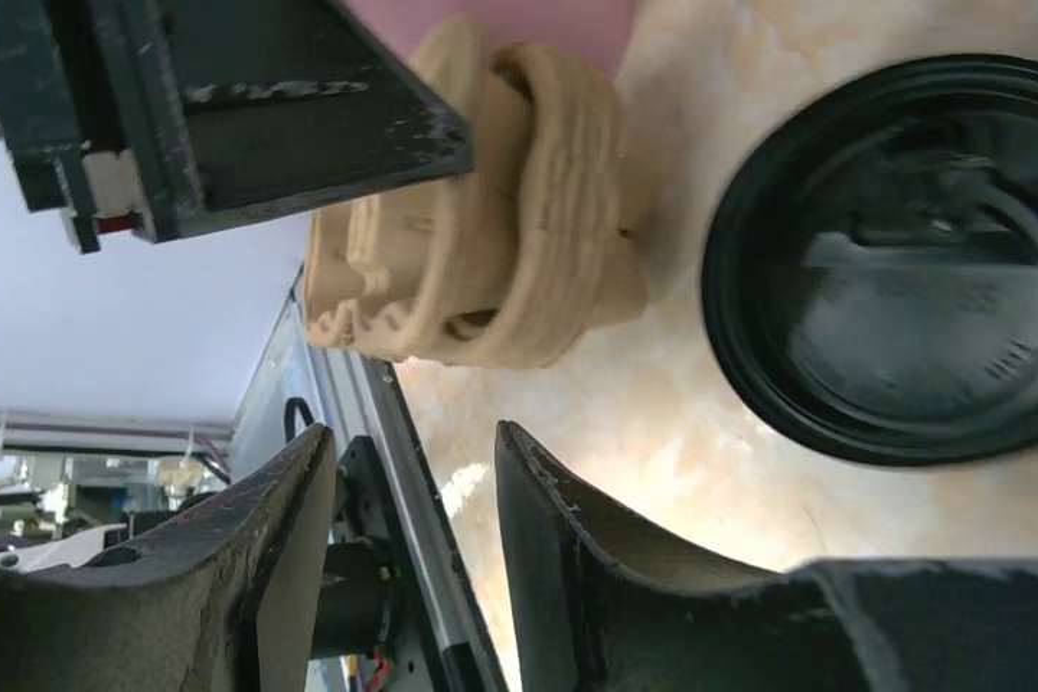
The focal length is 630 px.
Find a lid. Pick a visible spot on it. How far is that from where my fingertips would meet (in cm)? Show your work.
Where the fingertips would meet: pixel (414, 436), depth ≈ 14.9 cm
Lid: pixel (880, 258), depth ≈ 15.2 cm
Ahead = object depth - fingertip depth = 15.2 - 14.9 = 0.3 cm
Right of the fingertips ≈ 11.4 cm
Down from the fingertips ≈ -4.3 cm
Distance = √(ahead² + right² + down²) = √(0.3² + 11.4² + (-4.3)²) = 12.2 cm
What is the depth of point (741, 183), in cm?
17.2
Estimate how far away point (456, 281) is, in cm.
17.5
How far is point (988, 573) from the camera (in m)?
0.033
